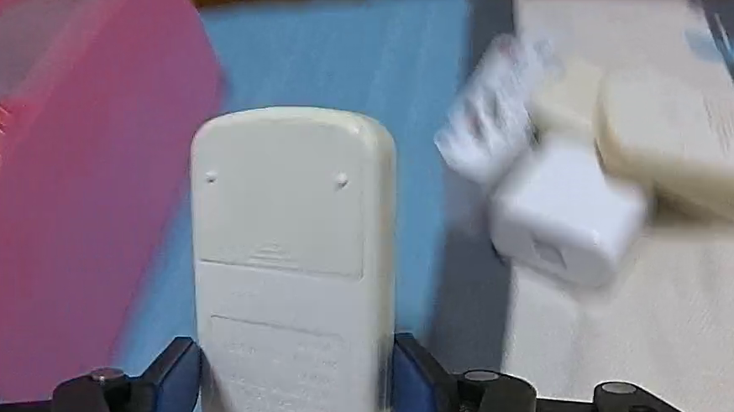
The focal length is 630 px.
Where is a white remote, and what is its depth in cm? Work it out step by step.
Position in the image: (290, 190)
Edges: (196, 316), (392, 316)
Span in pixels = 392 - 196 = 196 px
True span ≈ 4.2 cm
Distance from the camera = focal length · true span / span in pixels = 630 · 4.2 / 196 = 13.5 cm
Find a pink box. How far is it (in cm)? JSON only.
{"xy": [99, 57], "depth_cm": 25.7}
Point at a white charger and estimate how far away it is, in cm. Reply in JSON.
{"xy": [561, 220], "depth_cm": 21.6}
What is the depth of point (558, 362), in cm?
20.4
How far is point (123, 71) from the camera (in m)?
0.27
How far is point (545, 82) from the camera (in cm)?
26.4
